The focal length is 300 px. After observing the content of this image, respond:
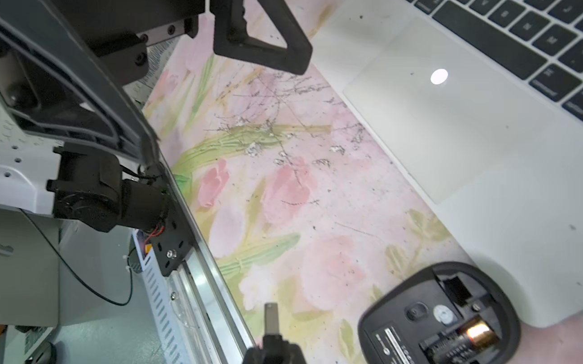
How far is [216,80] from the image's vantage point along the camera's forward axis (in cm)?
46.2

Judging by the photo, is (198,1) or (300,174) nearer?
(198,1)

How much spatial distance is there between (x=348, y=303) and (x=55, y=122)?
0.230 meters

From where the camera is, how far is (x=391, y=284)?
0.237 meters

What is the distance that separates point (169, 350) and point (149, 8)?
35.8 cm

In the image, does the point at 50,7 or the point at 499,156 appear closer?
the point at 50,7

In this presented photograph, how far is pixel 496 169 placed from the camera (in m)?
0.209

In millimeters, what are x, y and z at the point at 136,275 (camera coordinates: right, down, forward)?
(-245, 137, 454)

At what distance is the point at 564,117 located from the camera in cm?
19.6

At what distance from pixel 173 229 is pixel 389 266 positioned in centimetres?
29.8

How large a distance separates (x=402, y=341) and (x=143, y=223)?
36.2 cm

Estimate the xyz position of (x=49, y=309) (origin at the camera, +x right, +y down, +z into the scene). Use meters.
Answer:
(-0.506, 0.248, 0.585)

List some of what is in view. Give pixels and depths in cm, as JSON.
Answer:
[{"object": "black mouse", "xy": [440, 327], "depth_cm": 18.6}, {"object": "wireless mouse receiver", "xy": [271, 330], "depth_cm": 9.3}, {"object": "laptop", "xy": [496, 159], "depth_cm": 21.0}]

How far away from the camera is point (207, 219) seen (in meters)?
0.391

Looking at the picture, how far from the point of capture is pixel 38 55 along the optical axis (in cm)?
9.7

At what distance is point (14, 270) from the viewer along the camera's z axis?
571mm

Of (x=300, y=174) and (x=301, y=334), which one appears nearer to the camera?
(x=301, y=334)

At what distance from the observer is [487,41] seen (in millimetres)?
234
